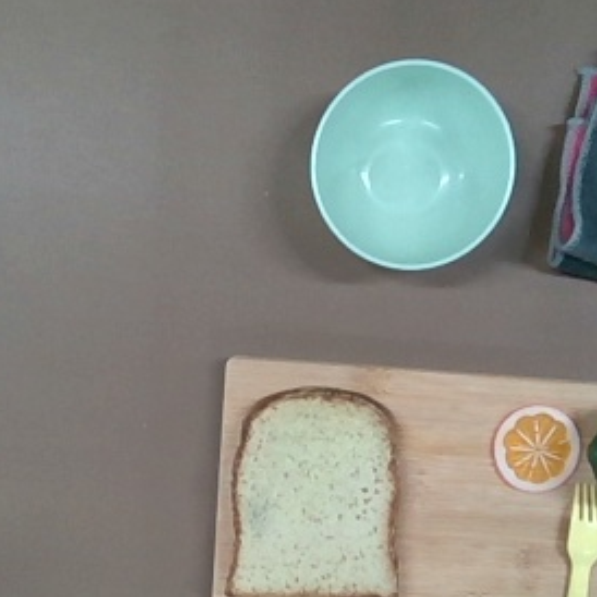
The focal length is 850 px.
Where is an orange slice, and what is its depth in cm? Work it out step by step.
Location: (534, 441)
Endpoints: (493, 448), (580, 448)
Apparent size = 580 − 493 = 87 px
Physical size ≈ 5.7 cm
Depth = focal length × physical size / apparent size = 850 × 5.7 / 87 = 55.7 cm
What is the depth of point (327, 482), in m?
0.557
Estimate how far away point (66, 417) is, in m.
0.577
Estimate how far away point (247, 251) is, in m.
0.556
